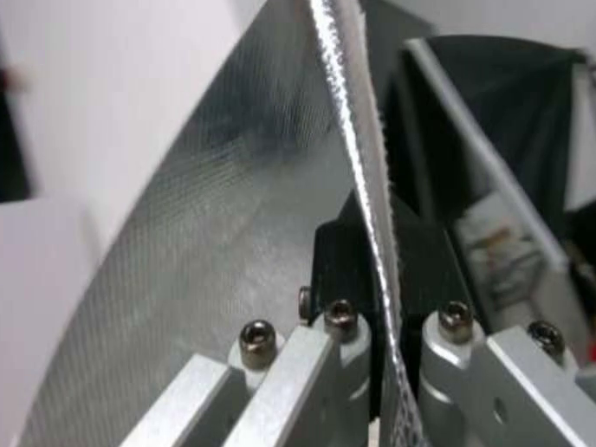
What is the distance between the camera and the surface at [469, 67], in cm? 122.1 cm
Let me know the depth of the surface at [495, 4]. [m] 2.358 m
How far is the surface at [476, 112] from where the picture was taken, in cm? 119.2 cm
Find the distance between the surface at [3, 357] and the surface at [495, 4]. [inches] 103.0 in
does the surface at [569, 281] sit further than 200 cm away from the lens yep
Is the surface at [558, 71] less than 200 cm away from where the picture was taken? yep
